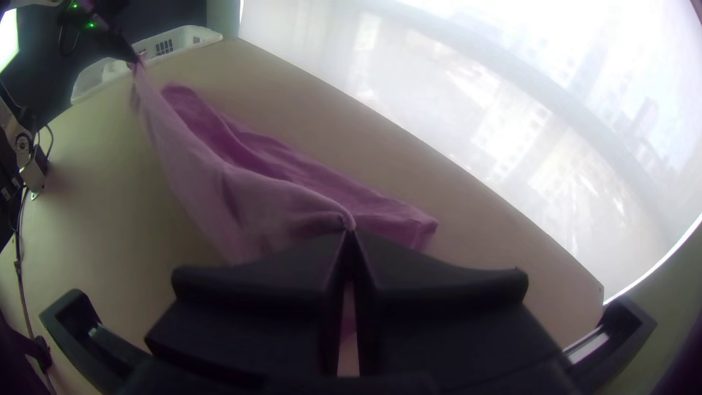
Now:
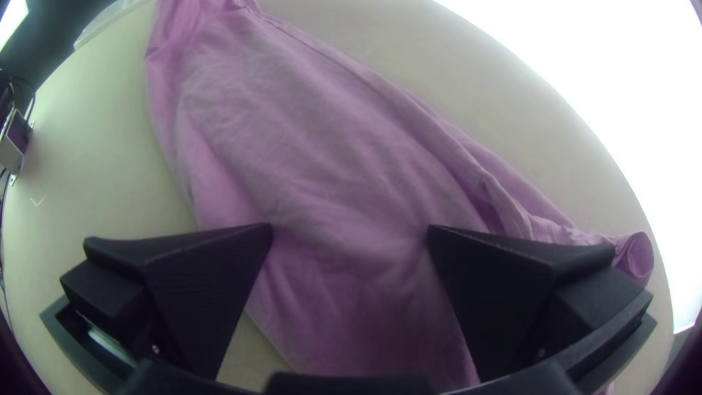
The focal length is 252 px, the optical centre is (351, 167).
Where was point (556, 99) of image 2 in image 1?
[383, 140]
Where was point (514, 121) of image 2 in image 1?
[341, 158]
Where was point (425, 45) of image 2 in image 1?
[299, 128]
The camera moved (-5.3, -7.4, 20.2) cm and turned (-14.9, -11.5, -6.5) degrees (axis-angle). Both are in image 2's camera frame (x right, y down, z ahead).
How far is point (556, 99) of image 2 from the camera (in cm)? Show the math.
In image 1: (383, 140)
Lens distortion: too large to triangulate
Estimated depth ≈ 17.9 cm
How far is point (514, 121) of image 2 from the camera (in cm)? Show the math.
In image 1: (341, 158)
Lens distortion: too large to triangulate
Estimated depth ≈ 15.4 cm
